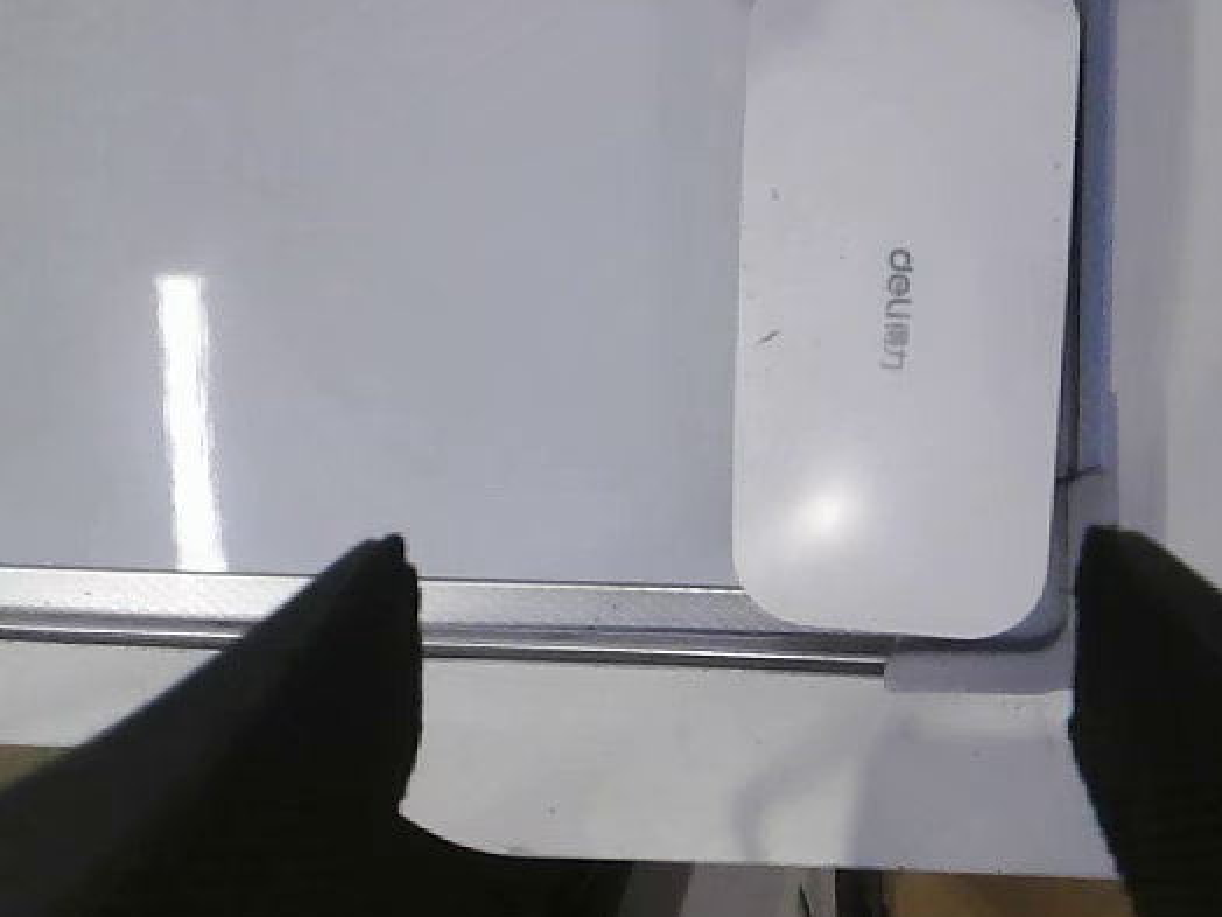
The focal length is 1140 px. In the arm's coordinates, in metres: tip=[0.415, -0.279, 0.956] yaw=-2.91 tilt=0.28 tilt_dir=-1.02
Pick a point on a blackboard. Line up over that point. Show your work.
Blackboard: pixel (467, 201)
Spot straight below the gripper: (779, 403)
Error right in the picture ≈ -0.073 m
Error up in the picture ≈ 0.039 m
Picture right, in the arm's axes = (cos(yaw), sin(yaw)) = (cos(-2.91), sin(-2.91)) = (-0.973, -0.230)
Picture up, in the arm's axes = (-sin(yaw), cos(yaw)) = (0.230, -0.973)
Move = error right × picture right + error up × picture up = -0.073 × (-0.973, -0.230) + 0.039 × (0.230, -0.973) = (0.080, -0.021) m
Goal = tip + move = (0.415, -0.279) + (0.080, -0.021) = (0.495, -0.300) m
Length of the move = √(0.080² + (-0.021)²) = 0.083 m
Lined up before moving (within 0.02 m)? 0.083 ≥ 0.02, so no
